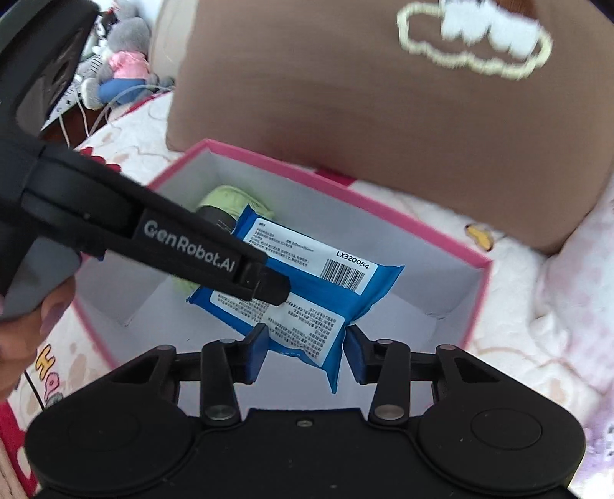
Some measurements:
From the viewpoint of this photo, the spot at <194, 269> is 9.7 centimetres away.
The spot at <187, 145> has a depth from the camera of 40.2 centimetres.
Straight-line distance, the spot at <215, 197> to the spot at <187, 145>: 21.2 centimetres.
